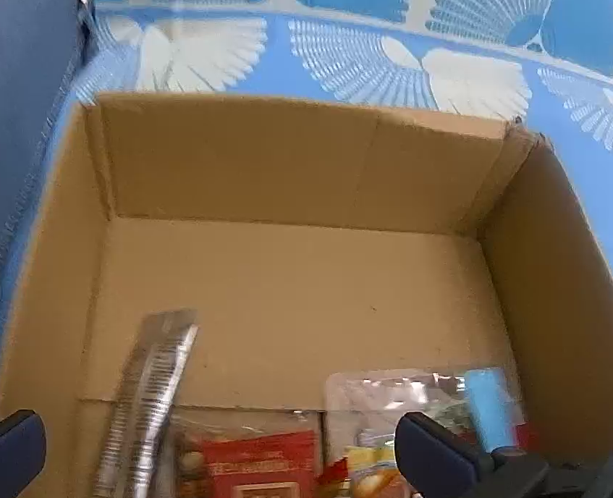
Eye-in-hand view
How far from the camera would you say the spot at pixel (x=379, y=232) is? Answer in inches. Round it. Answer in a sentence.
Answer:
Seen from the camera, the spot at pixel (x=379, y=232) lies at a depth of 15 inches.
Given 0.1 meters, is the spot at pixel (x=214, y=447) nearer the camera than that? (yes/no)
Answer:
no
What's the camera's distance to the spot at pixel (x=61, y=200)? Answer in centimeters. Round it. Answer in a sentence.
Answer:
The distance from the camera to the spot at pixel (x=61, y=200) is 24 centimeters.
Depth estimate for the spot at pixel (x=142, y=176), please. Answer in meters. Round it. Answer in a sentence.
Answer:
The spot at pixel (x=142, y=176) appears at a camera distance of 0.32 meters.
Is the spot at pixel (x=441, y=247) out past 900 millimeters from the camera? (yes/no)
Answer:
no
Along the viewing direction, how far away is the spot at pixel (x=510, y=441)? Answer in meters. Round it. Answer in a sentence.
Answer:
The camera sees the spot at pixel (x=510, y=441) at a depth of 0.26 meters.
